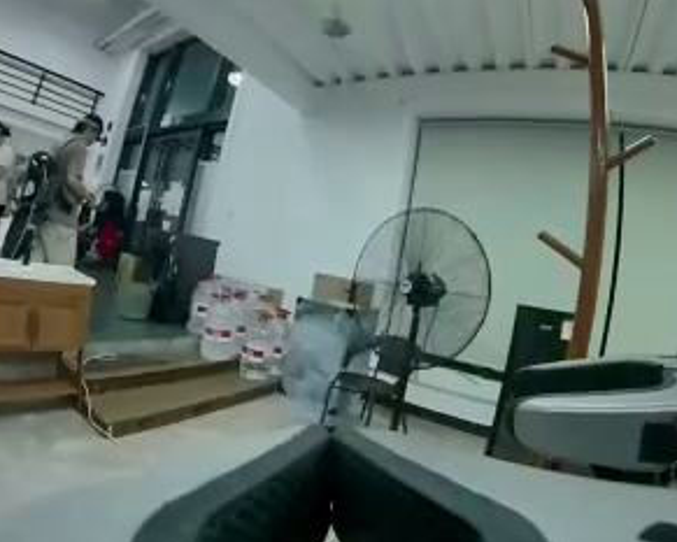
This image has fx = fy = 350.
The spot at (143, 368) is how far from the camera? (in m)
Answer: approx. 2.09 m
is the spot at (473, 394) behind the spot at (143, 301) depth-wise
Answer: no
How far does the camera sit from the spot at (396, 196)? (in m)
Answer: approx. 3.00 m
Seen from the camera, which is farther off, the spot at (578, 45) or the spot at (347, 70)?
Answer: the spot at (347, 70)
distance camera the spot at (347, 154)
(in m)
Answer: approx. 3.26 m
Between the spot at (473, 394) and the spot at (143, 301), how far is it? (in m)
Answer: approx. 2.93 m
